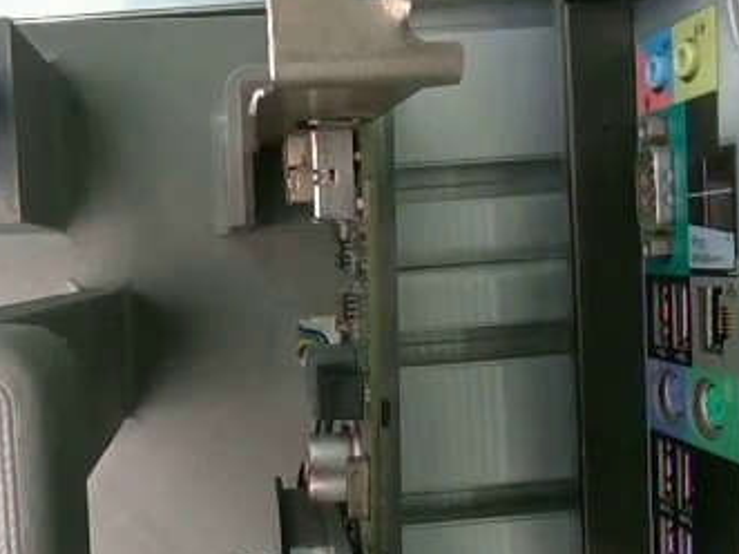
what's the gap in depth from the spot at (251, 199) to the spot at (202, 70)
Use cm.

Approx. 3.5 cm

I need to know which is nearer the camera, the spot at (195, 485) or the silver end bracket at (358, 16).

The silver end bracket at (358, 16)

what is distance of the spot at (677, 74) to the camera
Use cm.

Approx. 18.8 cm

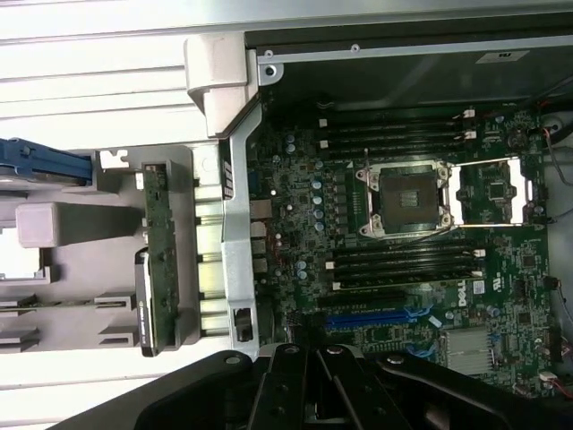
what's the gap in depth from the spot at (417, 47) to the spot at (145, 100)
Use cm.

Approx. 16.3 cm

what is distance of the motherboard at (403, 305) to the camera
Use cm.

Approx. 35.7 cm

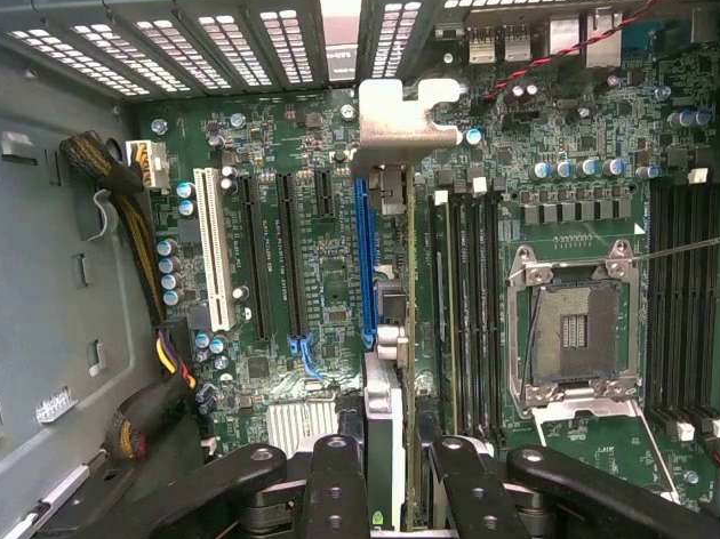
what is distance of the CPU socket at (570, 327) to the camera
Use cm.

Approx. 25.6 cm

